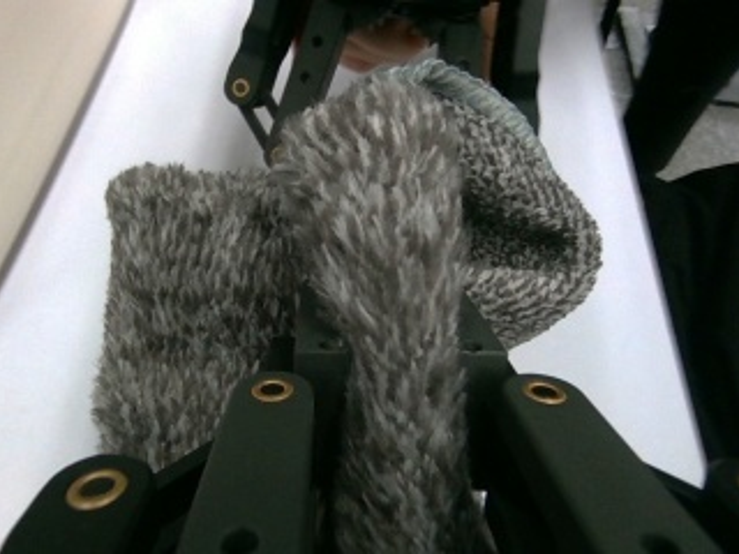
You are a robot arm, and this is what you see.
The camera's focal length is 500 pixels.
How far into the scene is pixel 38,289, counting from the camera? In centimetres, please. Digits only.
19.6
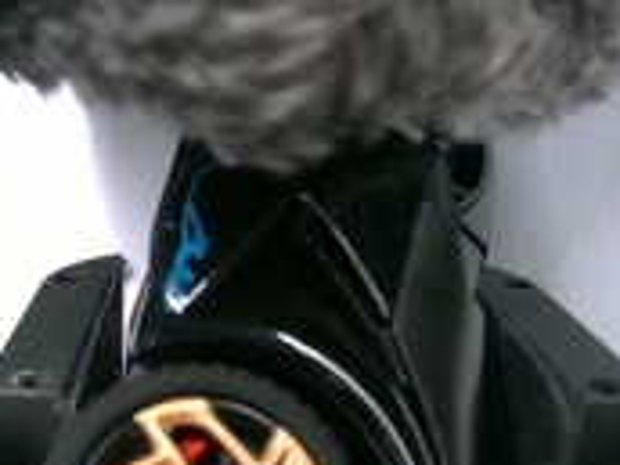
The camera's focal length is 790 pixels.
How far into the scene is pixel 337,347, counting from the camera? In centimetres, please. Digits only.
7.3
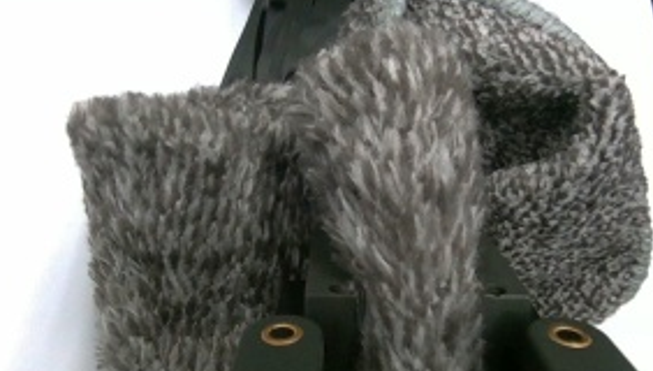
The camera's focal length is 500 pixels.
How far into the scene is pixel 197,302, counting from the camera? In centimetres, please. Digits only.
9.6
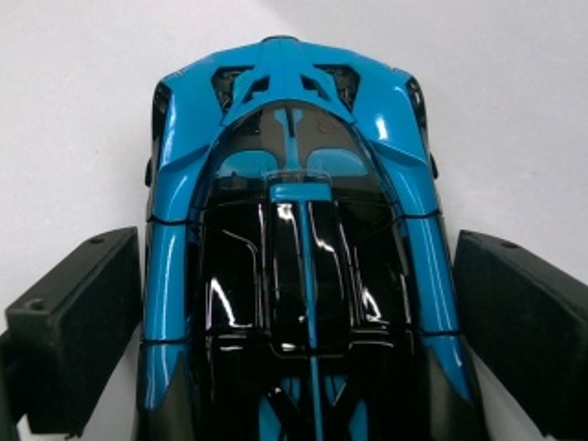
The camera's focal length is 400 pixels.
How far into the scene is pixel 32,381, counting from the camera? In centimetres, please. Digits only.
5.7
